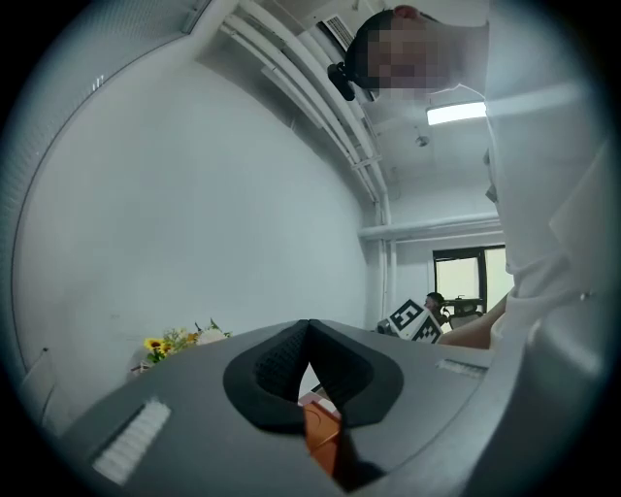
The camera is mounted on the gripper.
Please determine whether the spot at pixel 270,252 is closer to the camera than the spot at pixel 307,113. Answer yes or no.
yes
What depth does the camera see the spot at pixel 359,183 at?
about 244 centimetres
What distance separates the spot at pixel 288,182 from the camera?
about 110 centimetres
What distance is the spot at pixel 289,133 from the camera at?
about 113 centimetres
